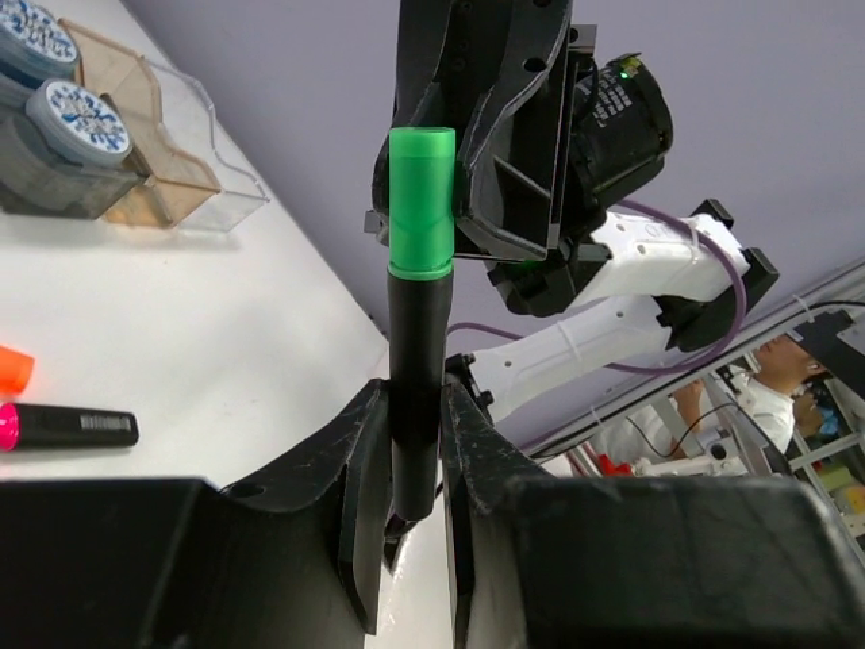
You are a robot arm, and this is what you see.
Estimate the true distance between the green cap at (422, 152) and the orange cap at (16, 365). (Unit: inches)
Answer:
~12.0 in.
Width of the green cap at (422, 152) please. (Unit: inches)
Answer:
~0.6 in.
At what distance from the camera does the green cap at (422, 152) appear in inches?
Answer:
~4.6 in.
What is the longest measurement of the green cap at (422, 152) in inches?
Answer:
~1.3 in.
